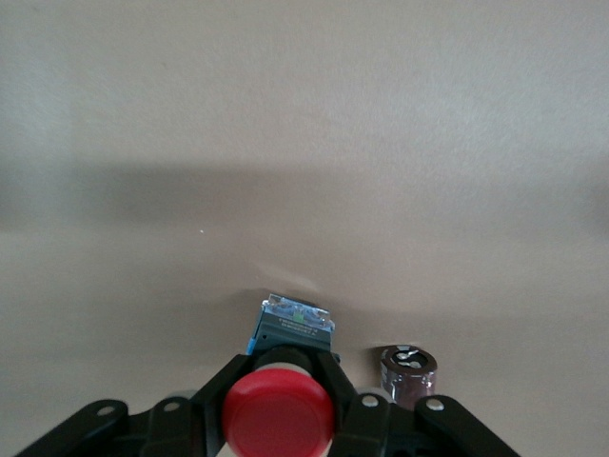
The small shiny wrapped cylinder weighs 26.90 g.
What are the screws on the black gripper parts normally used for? They are used to fasten parts together.
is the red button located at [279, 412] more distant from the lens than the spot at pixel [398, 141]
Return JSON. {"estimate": false}
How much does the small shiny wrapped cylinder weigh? 26.90 g
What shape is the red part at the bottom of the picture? It is round.
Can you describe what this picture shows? A black gripper with a red round part reaches over a plain, pale surface, near a dark blue item with a clear top and a small cylinder in shiny wrapping.
